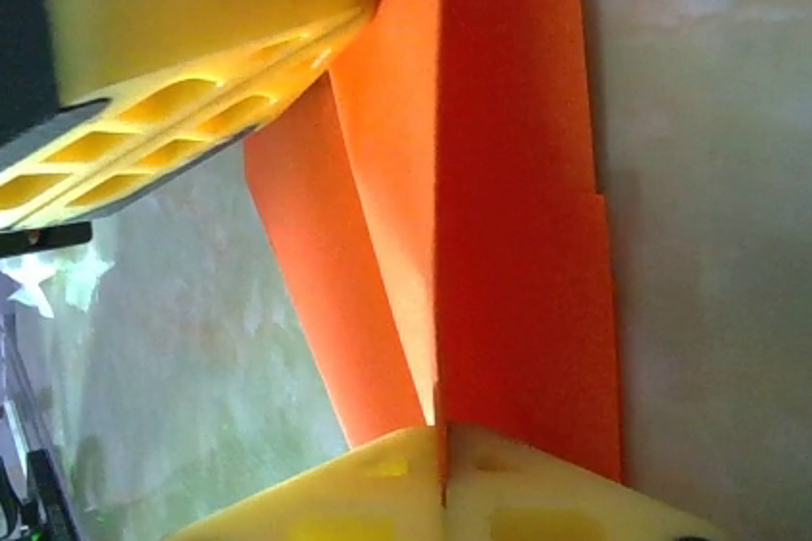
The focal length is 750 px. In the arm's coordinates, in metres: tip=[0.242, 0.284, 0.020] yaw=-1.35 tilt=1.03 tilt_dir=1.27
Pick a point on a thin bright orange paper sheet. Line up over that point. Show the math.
Thin bright orange paper sheet: pixel (430, 205)
Where the gripper would land: (505, 444)
Offset right in the image: about -0.001 m
Offset up in the image: about 0.032 m
Image right, in the arm's axes = (cos(yaw), sin(yaw)) = (cos(-1.35), sin(-1.35)) = (0.219, -0.976)
Image up, in the arm's axes = (-sin(yaw), cos(yaw)) = (0.976, 0.219)
Move = offset right * image right + offset up * image up = -0.001 * (0.219, -0.976) + 0.032 * (0.976, 0.219) = (0.031, 0.008) m
Goal = tip + move = (0.242, 0.284) + (0.031, 0.008) = (0.273, 0.292) m
Distance to move = sqrt(0.031^2 + 0.008^2) = 0.032 m
Already lined up (within 0.02 m)? 0.032 >= 0.02, so no
